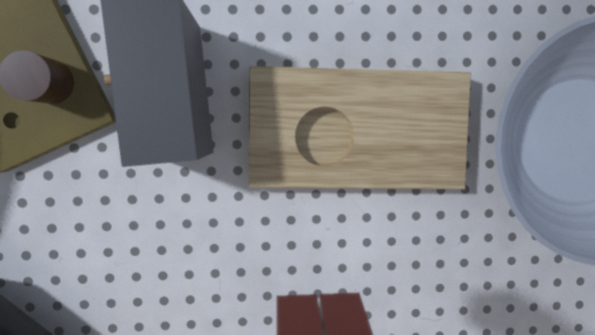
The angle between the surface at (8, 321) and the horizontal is 81°.
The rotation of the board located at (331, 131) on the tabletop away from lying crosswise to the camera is 1°.
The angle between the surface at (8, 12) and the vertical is 90°.
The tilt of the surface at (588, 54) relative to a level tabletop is 42°.
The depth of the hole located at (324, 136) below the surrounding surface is 1 centimetre.
